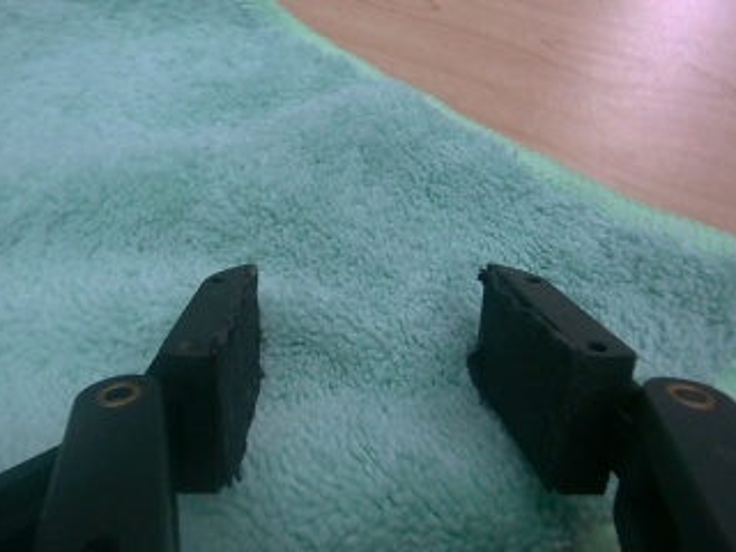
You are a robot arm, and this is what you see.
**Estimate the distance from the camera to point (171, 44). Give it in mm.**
160 mm

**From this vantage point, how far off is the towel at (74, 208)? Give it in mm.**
110 mm

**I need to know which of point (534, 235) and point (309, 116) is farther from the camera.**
point (309, 116)

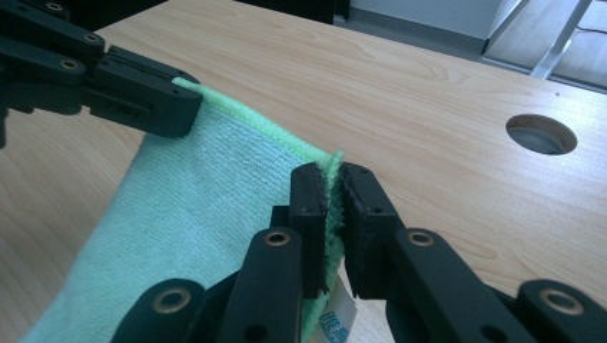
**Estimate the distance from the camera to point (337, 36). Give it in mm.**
386 mm

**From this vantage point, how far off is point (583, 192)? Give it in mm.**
212 mm

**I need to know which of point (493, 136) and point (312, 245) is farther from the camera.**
point (493, 136)

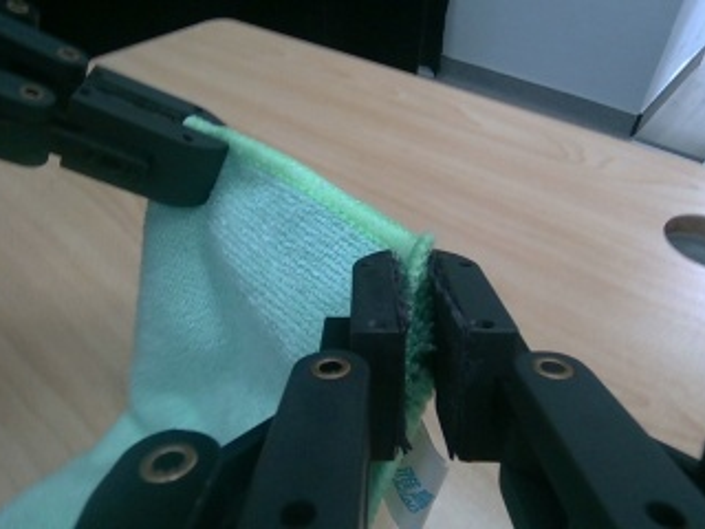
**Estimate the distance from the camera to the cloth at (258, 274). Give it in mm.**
121 mm

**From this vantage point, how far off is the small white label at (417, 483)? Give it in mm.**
92 mm

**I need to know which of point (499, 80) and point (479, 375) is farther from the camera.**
point (499, 80)

